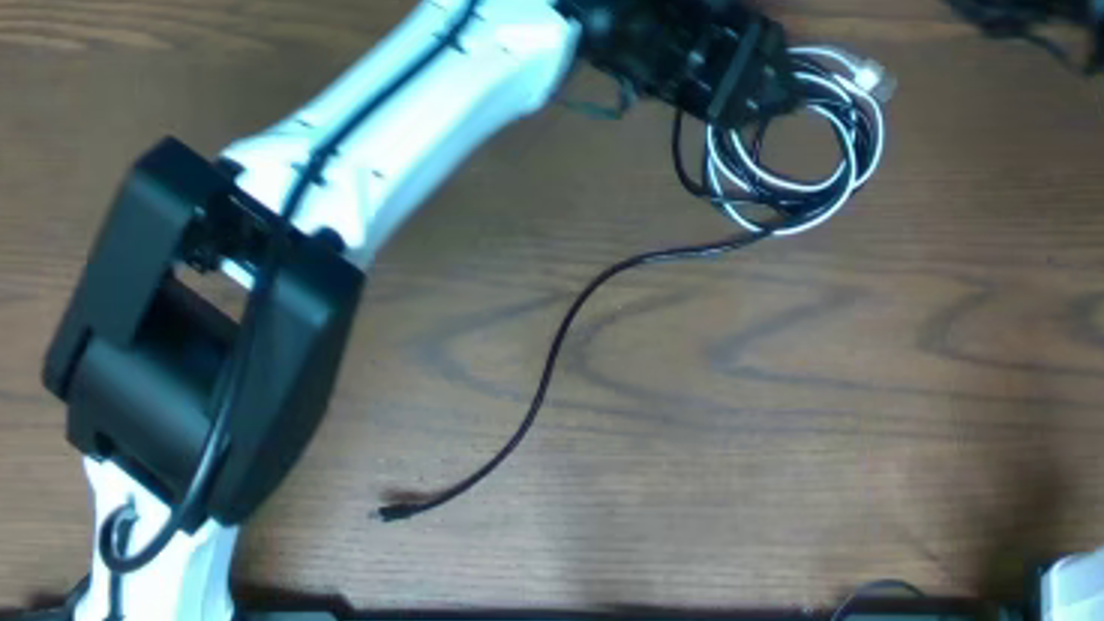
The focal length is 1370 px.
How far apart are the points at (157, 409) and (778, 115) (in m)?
0.432
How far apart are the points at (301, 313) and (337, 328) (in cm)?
2.4
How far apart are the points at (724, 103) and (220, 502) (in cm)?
35.8
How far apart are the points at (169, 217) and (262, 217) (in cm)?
3.2
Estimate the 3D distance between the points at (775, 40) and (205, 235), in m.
0.364
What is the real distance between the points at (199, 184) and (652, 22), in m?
0.306
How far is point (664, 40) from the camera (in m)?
0.719
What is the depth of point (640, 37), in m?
0.710
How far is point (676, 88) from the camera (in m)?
0.754
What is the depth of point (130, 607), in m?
0.611
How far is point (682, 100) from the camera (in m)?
0.748
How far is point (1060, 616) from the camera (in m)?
0.659
